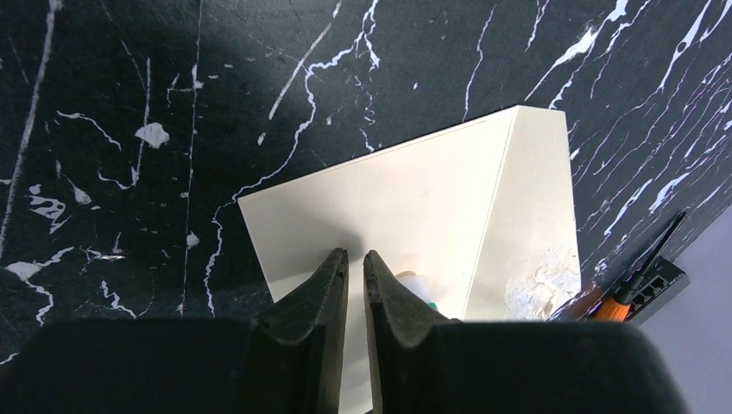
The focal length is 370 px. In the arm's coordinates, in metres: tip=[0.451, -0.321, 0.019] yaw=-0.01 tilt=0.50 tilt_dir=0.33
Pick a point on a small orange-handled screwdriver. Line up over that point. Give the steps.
Small orange-handled screwdriver: at (614, 310)
Where the gripper would land: (350, 251)
Offset right in the image ~ 0.330 m
Offset up in the image ~ -0.251 m
Image right, in the arm's axes = (cos(yaw), sin(yaw)) = (cos(-0.01), sin(-0.01)) = (1.000, -0.010)
Image up, in the arm's axes = (-sin(yaw), cos(yaw)) = (0.010, 1.000)
Move = offset right * image right + offset up * image up = 0.330 * (1.000, -0.010) + (-0.251) * (0.010, 1.000) = (0.327, -0.254) m
Target = tip + move = (0.451, -0.321) + (0.327, -0.254) = (0.778, -0.575) m
Distance to move = sqrt(0.327**2 + (-0.254)**2) = 0.414 m
Lined up already (within 0.02 m)? 0.414 >= 0.02, so no
